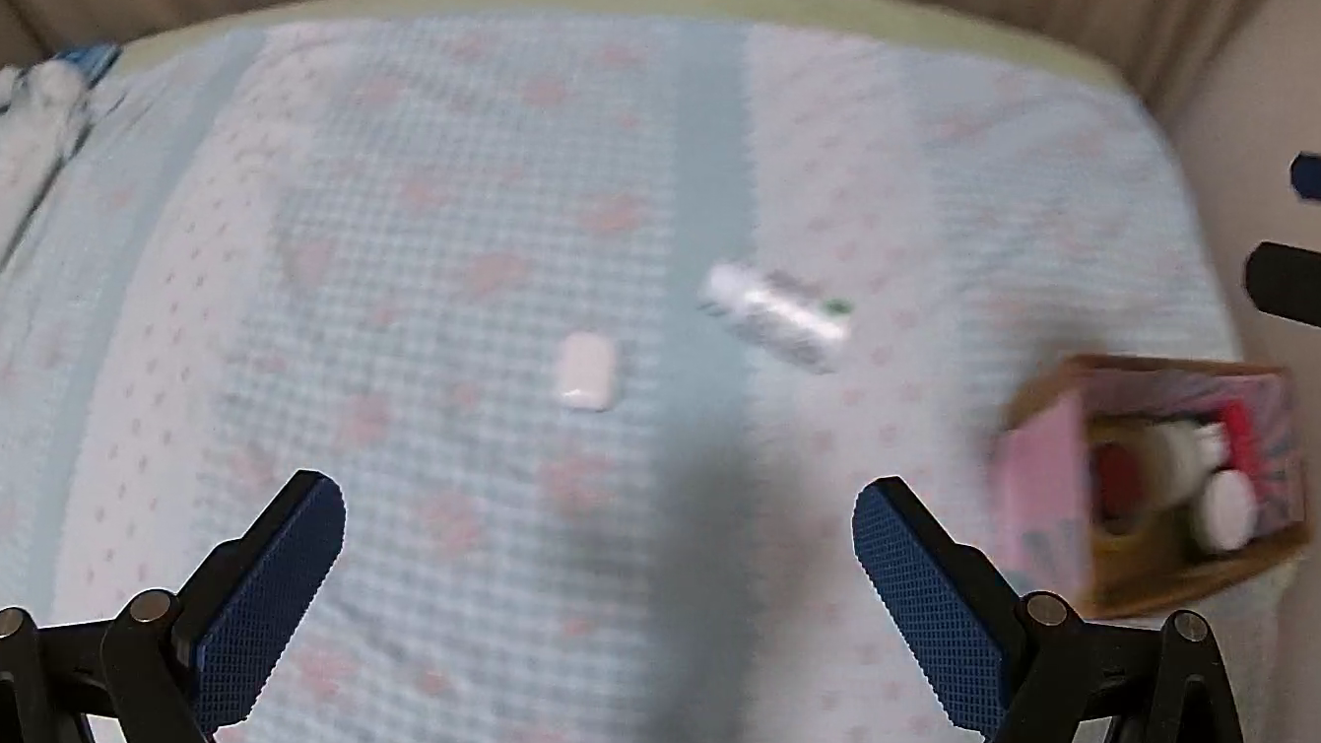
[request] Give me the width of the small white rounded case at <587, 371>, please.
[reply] 4.5 centimetres
